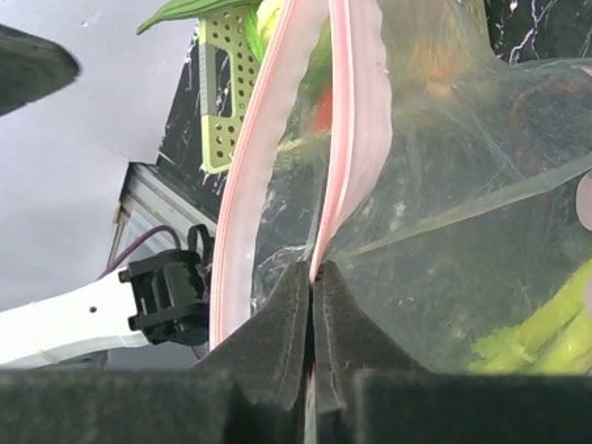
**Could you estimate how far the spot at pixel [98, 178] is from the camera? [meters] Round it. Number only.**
0.81

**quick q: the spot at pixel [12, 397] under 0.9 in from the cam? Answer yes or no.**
No

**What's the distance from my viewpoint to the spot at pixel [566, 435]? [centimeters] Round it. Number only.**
3

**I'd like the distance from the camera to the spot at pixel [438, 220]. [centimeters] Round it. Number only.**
17

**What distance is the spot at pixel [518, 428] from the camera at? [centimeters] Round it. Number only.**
3

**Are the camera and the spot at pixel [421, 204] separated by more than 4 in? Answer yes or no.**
Yes

